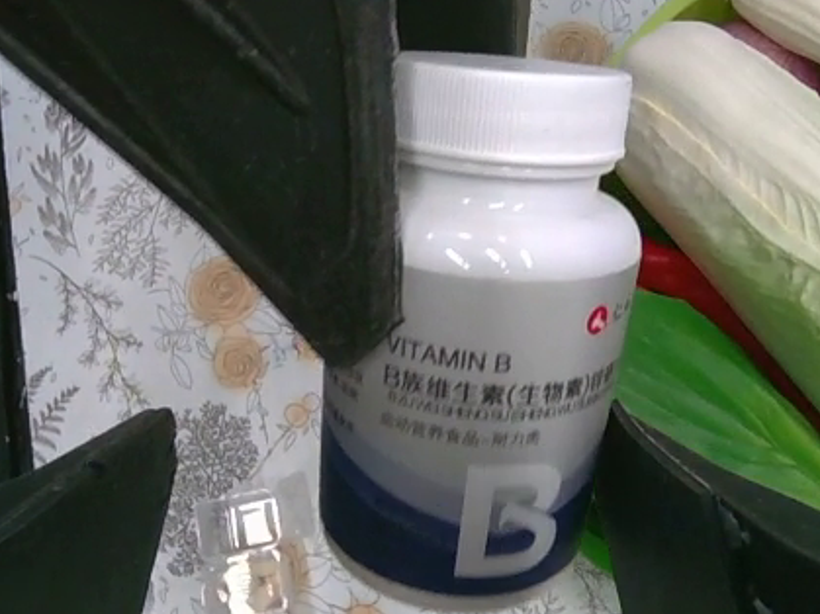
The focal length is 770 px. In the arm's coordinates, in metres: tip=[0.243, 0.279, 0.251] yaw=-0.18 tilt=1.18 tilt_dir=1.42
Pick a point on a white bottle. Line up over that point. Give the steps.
White bottle: at (464, 427)
Where the gripper would land: (383, 426)
Gap right in the picture ≈ 0.014 m
Gap up in the picture ≈ -0.007 m
Picture right, in the arm's axes = (cos(yaw), sin(yaw)) = (cos(-0.18), sin(-0.18)) = (0.984, -0.179)
Picture up, in the arm's axes = (-sin(yaw), cos(yaw)) = (0.179, 0.984)
Move = gap right × picture right + gap up × picture up = 0.014 × (0.984, -0.179) + (-0.007) × (0.179, 0.984) = (0.013, -0.009) m
New position = tip + move = (0.243, 0.279) + (0.013, -0.009) = (0.256, 0.270) m
Distance to move = √(0.013² + (-0.009)²) = 0.016 m
Lined up already (within 0.02 m)? 0.016 < 0.02, so yes
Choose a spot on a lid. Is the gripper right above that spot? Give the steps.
Lid: at (478, 108)
Where the gripper would land: (383, 426)
Gap right in the picture ≈ 0.018 m
Gap up in the picture ≈ 0.031 m
Picture right, in the arm's axes = (cos(yaw), sin(yaw)) = (cos(-0.18), sin(-0.18)) = (0.984, -0.179)
Picture up, in the arm's axes = (-sin(yaw), cos(yaw)) = (0.179, 0.984)
Move = gap right × picture right + gap up × picture up = 0.018 × (0.984, -0.179) + 0.031 × (0.179, 0.984) = (0.023, 0.027) m
New position = tip + move = (0.243, 0.279) + (0.023, 0.027) = (0.266, 0.306) m
Distance to move = √(0.023² + 0.027²) = 0.035 m
Lined up (within 0.02 m)? 0.035 ≥ 0.02, so no
